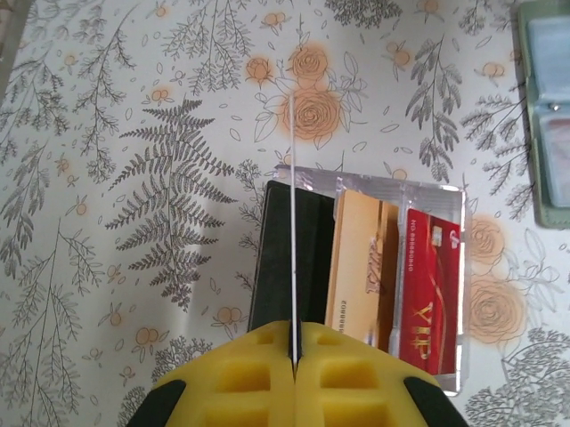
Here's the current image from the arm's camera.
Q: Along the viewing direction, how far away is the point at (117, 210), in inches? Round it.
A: 10 in.
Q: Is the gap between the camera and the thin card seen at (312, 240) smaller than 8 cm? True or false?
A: False.
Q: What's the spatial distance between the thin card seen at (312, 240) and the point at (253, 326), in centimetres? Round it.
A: 5 cm.
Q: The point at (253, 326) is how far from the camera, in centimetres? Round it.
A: 16 cm.
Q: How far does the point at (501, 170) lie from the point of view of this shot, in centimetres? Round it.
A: 22 cm.
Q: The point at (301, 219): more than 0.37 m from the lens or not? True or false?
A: False.
